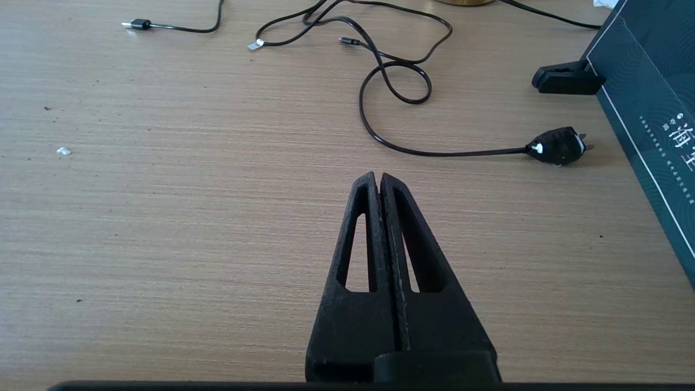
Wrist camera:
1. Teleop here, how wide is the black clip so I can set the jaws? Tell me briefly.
In reality, the black clip is 0.035 m wide.
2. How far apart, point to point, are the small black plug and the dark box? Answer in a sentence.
Going straight from the small black plug to the dark box covers 0.092 m.
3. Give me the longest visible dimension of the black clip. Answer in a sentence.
The longest visible dimension of the black clip is 0.076 m.
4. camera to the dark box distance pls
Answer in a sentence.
The camera is separated from the dark box by 0.329 m.
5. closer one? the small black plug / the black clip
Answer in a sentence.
The nearer to the camera, of the small black plug and the black clip, is the small black plug.
